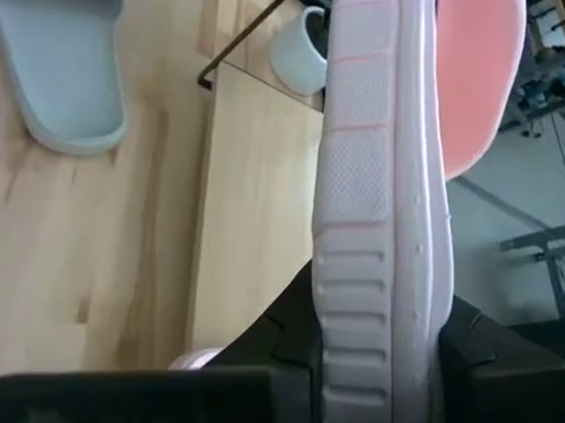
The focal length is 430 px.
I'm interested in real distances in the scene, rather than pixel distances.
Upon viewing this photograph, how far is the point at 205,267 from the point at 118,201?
10.2cm

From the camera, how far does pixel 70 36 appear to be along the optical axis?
40.0 centimetres

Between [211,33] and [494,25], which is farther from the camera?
[211,33]

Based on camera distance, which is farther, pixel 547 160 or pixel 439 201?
pixel 547 160

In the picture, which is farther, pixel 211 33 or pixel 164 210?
pixel 211 33

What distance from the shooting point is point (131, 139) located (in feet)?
1.424

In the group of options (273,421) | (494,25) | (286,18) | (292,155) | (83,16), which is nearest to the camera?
(273,421)

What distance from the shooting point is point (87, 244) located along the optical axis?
380mm

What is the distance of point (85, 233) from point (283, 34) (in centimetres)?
36.7

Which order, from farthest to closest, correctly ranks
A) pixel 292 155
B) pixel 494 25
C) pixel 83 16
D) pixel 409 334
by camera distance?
pixel 292 155 → pixel 83 16 → pixel 494 25 → pixel 409 334

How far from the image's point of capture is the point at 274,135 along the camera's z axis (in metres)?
0.493

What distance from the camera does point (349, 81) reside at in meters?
0.081

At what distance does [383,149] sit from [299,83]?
54.8 cm

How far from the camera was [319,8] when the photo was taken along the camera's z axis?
1.907ft

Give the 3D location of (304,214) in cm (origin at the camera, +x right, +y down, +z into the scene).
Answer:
(2.6, 0.3, 48.7)

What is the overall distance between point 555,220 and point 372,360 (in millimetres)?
4365

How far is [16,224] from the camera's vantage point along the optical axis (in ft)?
1.155

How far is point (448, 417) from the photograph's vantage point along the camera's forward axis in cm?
6.7

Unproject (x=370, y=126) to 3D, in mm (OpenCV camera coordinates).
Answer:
(16, -16, 77)

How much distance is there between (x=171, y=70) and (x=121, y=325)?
0.911ft

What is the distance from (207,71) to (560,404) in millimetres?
503

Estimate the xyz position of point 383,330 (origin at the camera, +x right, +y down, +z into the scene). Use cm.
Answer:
(1.7, 2.0, 6.9)

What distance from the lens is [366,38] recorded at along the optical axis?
0.270 ft
